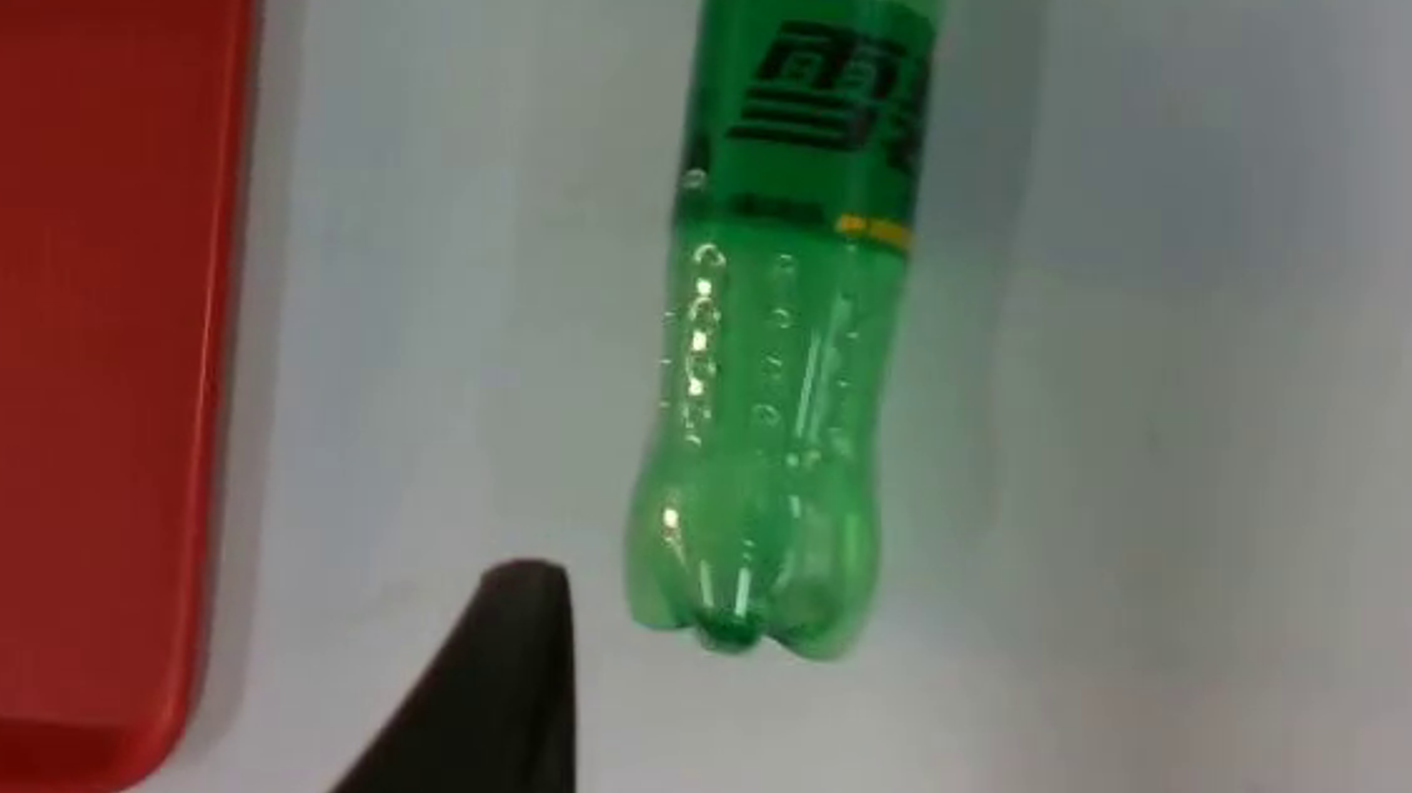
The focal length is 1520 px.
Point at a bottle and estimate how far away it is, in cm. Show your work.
Pixel: (754, 509)
Edges: (684, 158), (918, 185)
Span in pixels = √((918 − 684)² + (185 − 158)²) = 236 px
Actual span ≈ 5.6 cm
Distance from the camera = focal length × actual span ÷ span in pixels = 1520 × 5.6 ÷ 236 = 36.1 cm
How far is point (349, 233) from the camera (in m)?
0.430
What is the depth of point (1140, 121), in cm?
39.7
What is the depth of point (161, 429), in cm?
42.8
